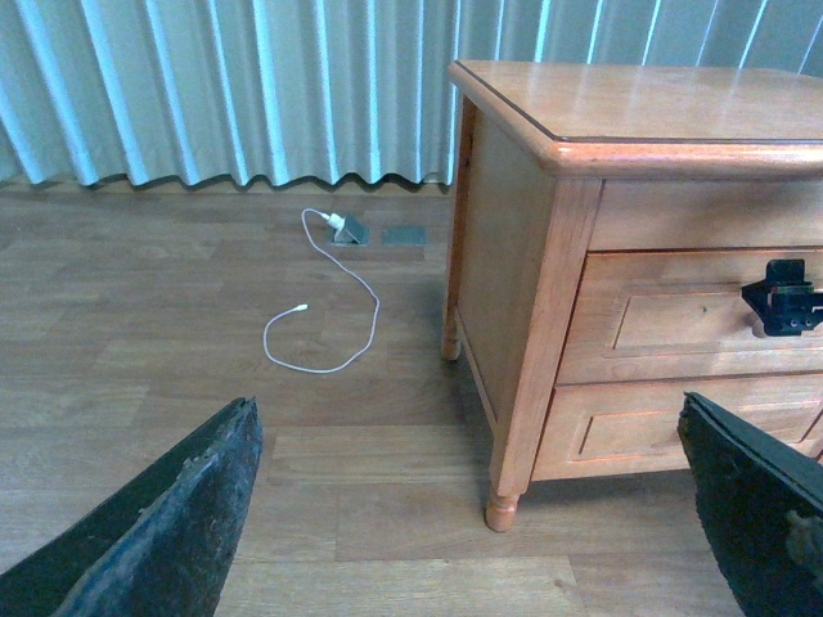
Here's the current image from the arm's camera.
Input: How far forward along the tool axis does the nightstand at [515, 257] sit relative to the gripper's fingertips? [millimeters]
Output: roughly 394 millimeters
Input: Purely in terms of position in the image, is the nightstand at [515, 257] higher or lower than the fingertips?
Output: higher
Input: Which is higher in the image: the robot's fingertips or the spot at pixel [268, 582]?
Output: the robot's fingertips
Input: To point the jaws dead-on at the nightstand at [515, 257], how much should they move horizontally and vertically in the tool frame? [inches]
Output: 3.7 inches to the right, 5.4 inches down
